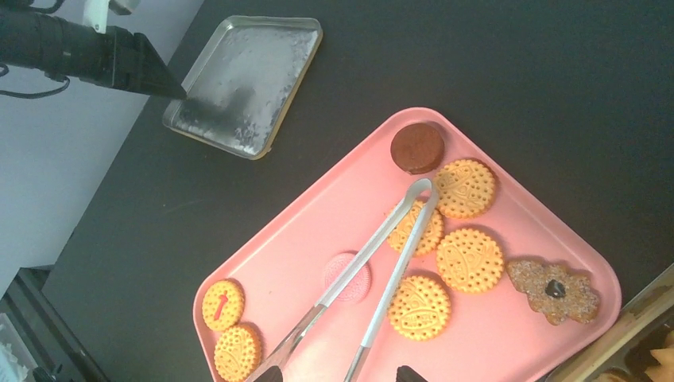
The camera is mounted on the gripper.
**Question:** Sliding the brown flower-shaped cookie at x=563, y=298 straight sideways out of the frame, which way is the longer trip, left or right?
**Answer:** Left.

**Question:** Suppose the picture is spun 180°: on which side of the pink cookie at x=354, y=292 does the brown flower-shaped cookie at x=563, y=298 land, left or right?
**Answer:** Left.

